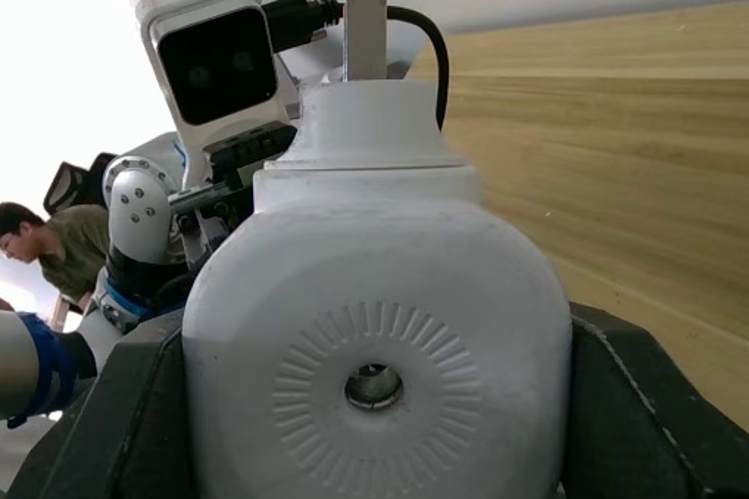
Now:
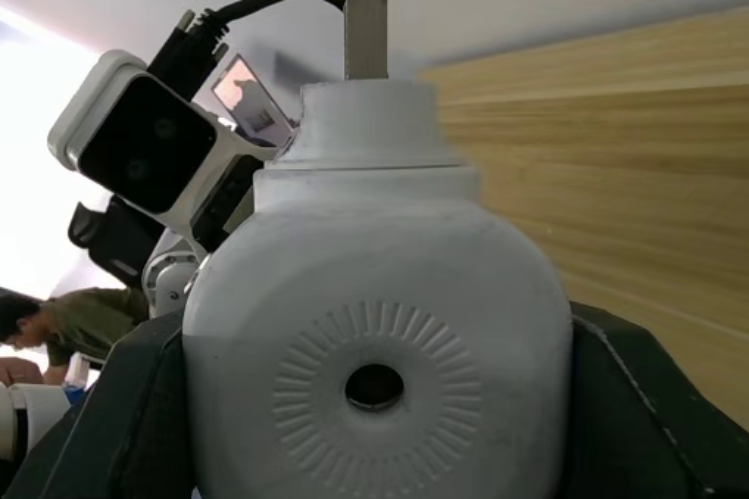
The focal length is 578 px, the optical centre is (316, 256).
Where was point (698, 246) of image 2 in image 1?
[701, 243]
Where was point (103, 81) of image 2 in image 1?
moved
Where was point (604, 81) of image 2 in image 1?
[624, 65]
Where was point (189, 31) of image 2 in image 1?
moved
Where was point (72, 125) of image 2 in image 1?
moved
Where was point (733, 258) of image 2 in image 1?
[736, 258]
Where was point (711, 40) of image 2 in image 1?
[743, 31]
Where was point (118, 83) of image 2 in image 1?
moved
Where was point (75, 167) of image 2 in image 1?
moved
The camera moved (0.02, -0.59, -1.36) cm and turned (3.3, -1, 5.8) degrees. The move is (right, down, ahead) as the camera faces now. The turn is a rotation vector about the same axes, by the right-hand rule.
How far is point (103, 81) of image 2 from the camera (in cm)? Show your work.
Same point in image 1: it moved, so can't triangulate
Estimated depth: about 19.4 cm
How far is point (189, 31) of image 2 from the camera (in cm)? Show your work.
Same point in image 1: it moved, so can't triangulate
Estimated depth: about 21.9 cm
